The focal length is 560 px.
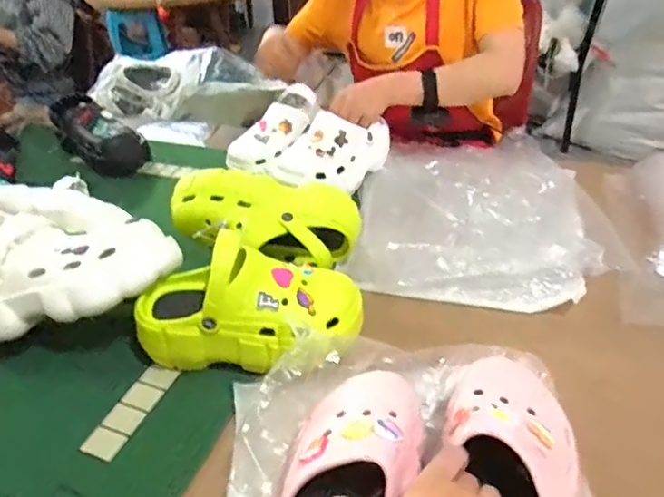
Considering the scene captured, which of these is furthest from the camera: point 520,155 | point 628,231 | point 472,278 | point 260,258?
point 520,155

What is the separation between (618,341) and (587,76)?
5.556ft

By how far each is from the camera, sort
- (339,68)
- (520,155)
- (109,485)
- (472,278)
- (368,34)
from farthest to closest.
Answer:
(339,68), (368,34), (520,155), (472,278), (109,485)

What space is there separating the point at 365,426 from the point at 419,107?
2.014 ft

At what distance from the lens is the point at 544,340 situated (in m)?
0.680

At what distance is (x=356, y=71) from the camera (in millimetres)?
1057

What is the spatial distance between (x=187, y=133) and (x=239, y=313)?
74.0 cm

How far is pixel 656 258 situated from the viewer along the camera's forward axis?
2.304 feet

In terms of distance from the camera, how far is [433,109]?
93.3cm

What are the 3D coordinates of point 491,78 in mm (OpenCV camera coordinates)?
(257, -274, 900)

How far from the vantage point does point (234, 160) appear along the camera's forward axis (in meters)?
0.900

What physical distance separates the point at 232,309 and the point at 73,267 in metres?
0.185

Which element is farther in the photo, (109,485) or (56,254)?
(56,254)

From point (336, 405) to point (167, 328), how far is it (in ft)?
0.684

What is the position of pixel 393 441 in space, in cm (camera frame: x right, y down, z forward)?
(4.9, 15.4, 44.4)

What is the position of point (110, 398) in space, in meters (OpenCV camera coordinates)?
(-0.237, 0.160, 0.595)

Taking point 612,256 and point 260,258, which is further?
point 612,256

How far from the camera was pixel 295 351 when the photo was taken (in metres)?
0.535

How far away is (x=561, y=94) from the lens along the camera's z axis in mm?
2163

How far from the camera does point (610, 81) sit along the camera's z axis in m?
1.927

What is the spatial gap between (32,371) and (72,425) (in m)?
0.095

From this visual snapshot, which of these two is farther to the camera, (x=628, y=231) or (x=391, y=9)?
(x=391, y=9)

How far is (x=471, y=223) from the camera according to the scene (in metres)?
0.823
